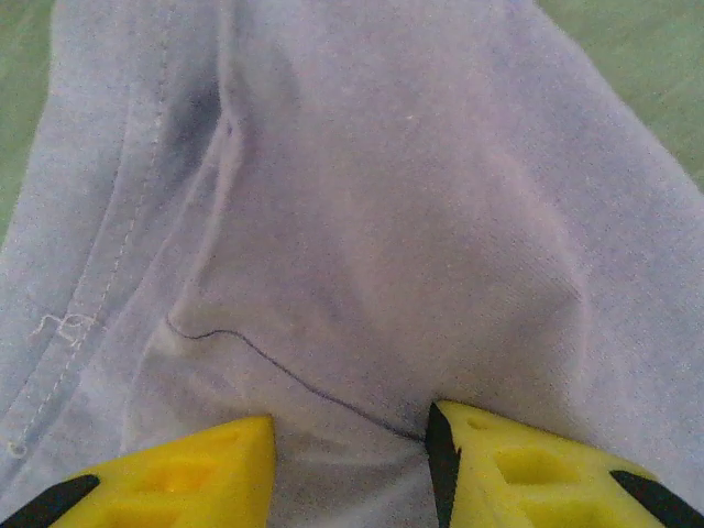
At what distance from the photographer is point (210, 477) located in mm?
65

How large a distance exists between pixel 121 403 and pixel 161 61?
0.075 metres

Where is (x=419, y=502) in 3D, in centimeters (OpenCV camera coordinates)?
(1.6, 5.2, 9.4)

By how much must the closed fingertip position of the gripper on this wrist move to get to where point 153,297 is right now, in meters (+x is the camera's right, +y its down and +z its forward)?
(-0.044, -0.028, 0.001)

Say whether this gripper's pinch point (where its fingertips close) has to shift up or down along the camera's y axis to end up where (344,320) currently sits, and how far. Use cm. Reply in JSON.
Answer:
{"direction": "up", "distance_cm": 2.3}

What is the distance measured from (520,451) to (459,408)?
0.059ft

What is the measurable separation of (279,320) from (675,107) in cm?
8.9

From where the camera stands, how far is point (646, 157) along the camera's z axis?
82 millimetres

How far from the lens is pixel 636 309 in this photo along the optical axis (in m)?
0.086

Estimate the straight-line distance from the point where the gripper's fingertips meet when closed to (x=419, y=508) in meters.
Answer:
0.024

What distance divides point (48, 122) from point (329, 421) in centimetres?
8.8

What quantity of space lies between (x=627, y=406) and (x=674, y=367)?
0.013m

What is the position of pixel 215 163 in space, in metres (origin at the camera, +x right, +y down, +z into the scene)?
(-0.027, -0.021, 0.089)

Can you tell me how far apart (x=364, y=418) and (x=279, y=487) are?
0.084 ft

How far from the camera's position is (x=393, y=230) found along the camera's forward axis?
0.286 feet

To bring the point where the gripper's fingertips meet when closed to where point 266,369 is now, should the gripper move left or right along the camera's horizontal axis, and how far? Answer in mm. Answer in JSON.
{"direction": "left", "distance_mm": 18}

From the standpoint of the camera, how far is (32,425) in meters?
0.102

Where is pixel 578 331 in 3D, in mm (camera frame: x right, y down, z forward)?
(44, 13, 82)

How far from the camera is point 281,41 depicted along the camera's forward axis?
83 millimetres

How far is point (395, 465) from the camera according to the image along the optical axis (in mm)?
94

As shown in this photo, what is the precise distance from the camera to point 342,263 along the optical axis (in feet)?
0.297

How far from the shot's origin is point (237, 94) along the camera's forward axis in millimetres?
85
